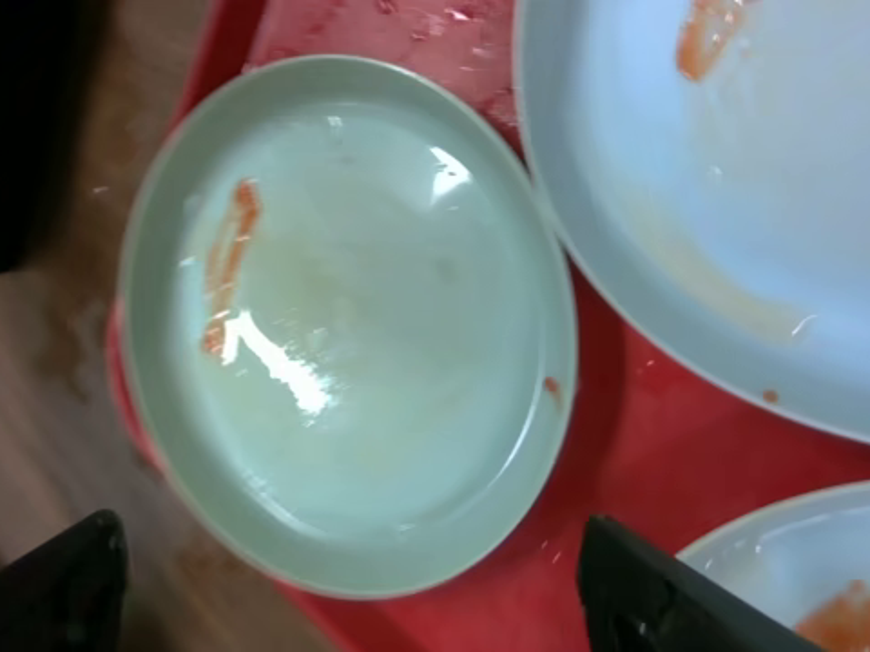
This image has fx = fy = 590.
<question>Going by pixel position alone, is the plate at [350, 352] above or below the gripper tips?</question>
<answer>Above</answer>
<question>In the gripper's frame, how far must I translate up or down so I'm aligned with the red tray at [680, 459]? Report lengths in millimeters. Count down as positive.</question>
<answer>33</answer>
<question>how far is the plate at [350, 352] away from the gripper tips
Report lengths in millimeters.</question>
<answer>126</answer>
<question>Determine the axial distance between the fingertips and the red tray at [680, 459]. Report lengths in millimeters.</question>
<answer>65</answer>
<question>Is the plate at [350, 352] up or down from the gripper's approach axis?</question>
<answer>down</answer>
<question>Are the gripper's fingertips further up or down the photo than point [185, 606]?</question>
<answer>Up</answer>
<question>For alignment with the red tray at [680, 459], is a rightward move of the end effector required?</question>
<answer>Yes</answer>
